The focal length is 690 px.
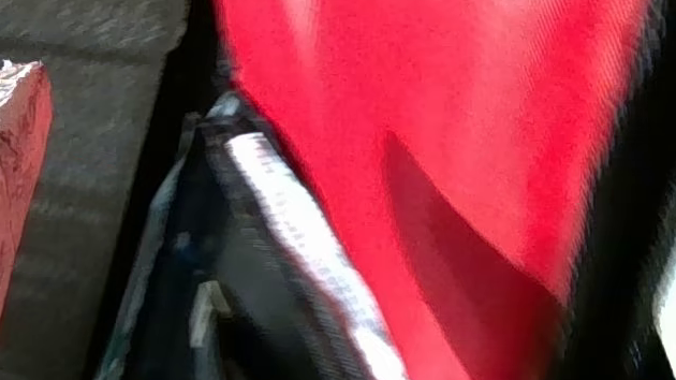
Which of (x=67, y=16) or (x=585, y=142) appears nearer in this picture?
(x=585, y=142)

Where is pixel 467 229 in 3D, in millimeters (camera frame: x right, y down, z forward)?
(26, 8, 149)

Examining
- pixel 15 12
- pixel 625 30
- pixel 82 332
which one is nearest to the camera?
pixel 625 30

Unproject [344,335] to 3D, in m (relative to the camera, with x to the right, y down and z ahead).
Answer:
(0.002, 0.052, 0.258)

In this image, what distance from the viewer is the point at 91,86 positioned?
700mm

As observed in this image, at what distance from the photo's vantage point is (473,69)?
138 millimetres

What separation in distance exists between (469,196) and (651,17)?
0.175 feet

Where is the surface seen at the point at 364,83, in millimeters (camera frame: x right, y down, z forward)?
(6, -28, 179)

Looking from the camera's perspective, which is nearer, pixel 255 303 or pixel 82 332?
pixel 255 303

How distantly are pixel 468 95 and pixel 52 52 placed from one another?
0.621 metres

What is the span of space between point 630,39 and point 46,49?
659mm

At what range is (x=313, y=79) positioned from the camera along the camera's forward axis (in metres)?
0.206

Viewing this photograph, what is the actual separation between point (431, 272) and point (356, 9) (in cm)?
6.8

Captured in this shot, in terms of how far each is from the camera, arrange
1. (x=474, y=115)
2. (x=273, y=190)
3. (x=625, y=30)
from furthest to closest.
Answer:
(x=273, y=190) → (x=474, y=115) → (x=625, y=30)

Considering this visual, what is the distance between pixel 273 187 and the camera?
318mm

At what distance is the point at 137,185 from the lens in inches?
30.91

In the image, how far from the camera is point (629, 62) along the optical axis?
0.108m

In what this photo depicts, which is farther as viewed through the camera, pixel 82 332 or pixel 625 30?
pixel 82 332

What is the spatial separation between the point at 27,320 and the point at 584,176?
82.7 cm

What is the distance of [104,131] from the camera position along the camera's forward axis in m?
0.730

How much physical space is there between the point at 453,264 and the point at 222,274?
23.8cm

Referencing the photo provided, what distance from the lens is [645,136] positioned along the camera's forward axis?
11.0 centimetres

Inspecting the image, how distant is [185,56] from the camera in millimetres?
723
